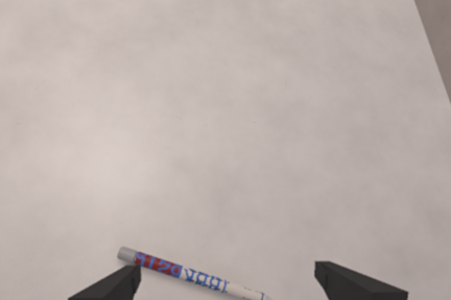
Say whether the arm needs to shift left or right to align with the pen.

With the gripper as reference, the pen sits to the left.

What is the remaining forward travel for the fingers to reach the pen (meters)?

The fingertips would come level with the pen after a forward move of 0.048 m.

